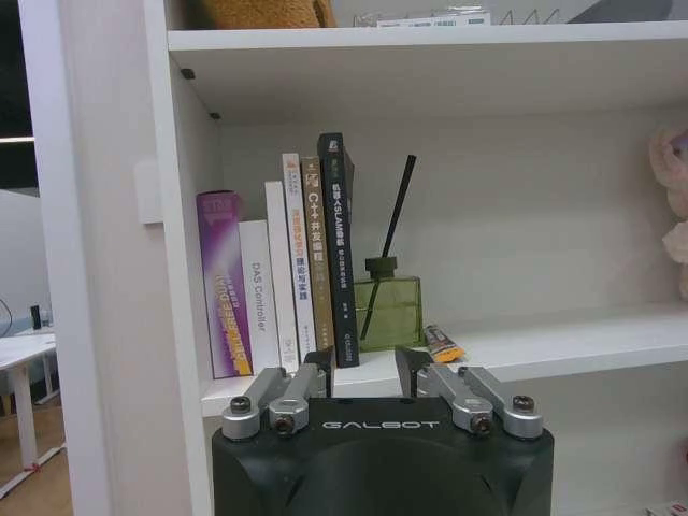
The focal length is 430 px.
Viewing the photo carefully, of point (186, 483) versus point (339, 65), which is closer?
point (339, 65)

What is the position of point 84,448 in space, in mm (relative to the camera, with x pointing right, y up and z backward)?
(-390, -277, -626)

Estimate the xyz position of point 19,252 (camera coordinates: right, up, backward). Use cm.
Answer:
(-348.7, 12.5, -449.1)

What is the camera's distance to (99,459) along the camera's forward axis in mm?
628

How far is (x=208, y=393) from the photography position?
1.370 ft

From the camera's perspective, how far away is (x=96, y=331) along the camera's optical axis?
628mm

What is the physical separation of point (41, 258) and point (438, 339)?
17.791 feet

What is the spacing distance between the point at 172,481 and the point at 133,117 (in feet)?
1.823

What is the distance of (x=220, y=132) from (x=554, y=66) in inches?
17.71

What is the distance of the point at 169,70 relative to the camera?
1.280ft

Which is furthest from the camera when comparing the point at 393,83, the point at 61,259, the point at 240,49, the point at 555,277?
the point at 555,277

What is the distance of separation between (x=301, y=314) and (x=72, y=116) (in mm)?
469

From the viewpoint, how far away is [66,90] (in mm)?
608

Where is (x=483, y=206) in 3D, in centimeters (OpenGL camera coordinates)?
(22.1, 9.1, -67.6)

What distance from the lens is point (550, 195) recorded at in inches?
27.02

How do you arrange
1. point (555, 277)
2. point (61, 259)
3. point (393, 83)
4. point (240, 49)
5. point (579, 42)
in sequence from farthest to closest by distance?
1. point (555, 277)
2. point (61, 259)
3. point (393, 83)
4. point (579, 42)
5. point (240, 49)

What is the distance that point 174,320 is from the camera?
39.7 centimetres

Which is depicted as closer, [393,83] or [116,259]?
[393,83]

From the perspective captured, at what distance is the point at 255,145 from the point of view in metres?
0.634

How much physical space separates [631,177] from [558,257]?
0.184 metres

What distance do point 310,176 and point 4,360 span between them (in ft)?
9.617

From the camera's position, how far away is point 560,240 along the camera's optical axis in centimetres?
69.1

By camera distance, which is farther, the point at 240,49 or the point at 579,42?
the point at 579,42
